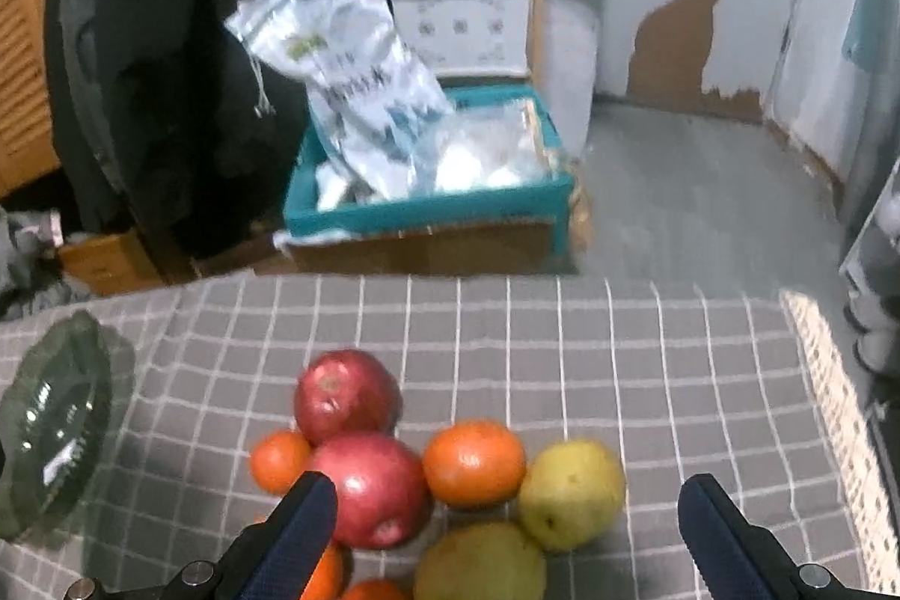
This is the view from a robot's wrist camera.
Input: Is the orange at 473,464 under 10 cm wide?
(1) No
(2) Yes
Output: 2
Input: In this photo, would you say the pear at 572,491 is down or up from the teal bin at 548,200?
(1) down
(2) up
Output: 1
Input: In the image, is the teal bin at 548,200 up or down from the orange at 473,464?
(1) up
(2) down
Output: 1
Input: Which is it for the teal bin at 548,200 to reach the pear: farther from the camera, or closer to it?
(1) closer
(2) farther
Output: 1
